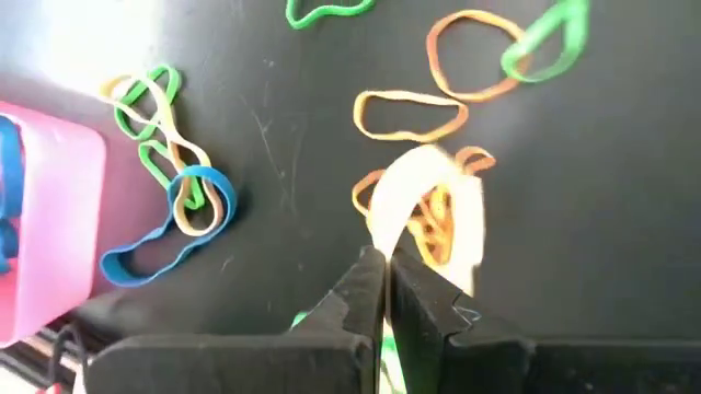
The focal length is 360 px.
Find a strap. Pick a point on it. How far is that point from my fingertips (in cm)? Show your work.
Where the fingertips would meet: pixel (386, 262), depth ≈ 11.0 cm
Strap: pixel (571, 18), depth ≈ 21.1 cm
Ahead = object depth − fingertip depth = 21.1 − 11.0 = 10.1 cm
Right of the fingertips ≈ 12.1 cm
Down from the fingertips ≈ -12.9 cm
Straight-line distance = √(ahead² + right² + down²) = √(10.1² + 12.1² + (-12.9)²) = 20.4 cm
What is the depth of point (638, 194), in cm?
22.0
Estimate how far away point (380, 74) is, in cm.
24.7
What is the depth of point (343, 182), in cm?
26.4
